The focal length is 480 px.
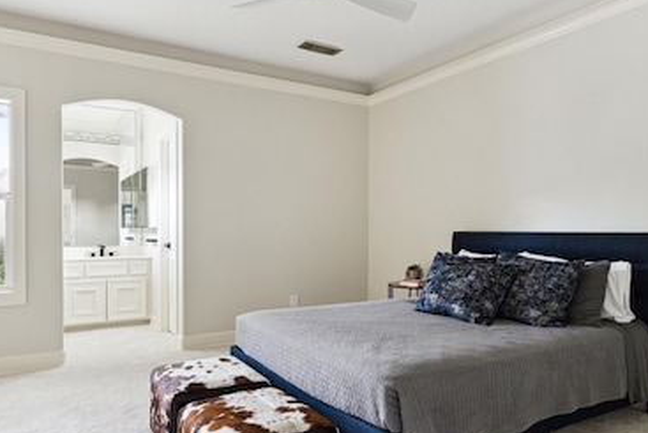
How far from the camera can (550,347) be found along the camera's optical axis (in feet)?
7.91

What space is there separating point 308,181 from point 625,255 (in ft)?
9.81

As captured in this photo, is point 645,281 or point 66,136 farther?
point 66,136

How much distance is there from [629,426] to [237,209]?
352cm

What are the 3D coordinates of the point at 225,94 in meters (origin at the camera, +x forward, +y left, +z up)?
(4.72, 0.98, 1.18)

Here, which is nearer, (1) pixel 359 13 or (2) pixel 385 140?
(1) pixel 359 13

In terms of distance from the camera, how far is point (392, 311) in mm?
3207

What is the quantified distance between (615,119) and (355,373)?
2.63m

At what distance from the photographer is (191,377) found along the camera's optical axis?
2.42 meters

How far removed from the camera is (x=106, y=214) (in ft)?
20.5

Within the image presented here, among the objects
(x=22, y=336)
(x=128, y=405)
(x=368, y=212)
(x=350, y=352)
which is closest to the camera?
(x=350, y=352)

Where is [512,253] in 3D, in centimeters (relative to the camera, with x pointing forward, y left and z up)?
(375, -144, -29)

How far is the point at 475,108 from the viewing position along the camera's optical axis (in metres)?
4.35

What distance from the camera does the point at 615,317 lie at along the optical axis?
9.75ft

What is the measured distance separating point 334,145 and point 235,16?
6.31ft

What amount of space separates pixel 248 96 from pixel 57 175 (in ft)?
6.32

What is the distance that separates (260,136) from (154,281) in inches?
87.9

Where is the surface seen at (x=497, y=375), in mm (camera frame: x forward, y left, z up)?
(2138, -763, -710)

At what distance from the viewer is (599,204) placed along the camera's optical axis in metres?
3.43

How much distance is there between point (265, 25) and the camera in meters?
3.97

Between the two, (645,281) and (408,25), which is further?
(408,25)

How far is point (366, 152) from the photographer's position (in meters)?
5.62

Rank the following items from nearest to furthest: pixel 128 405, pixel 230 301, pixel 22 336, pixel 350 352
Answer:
1. pixel 350 352
2. pixel 128 405
3. pixel 22 336
4. pixel 230 301
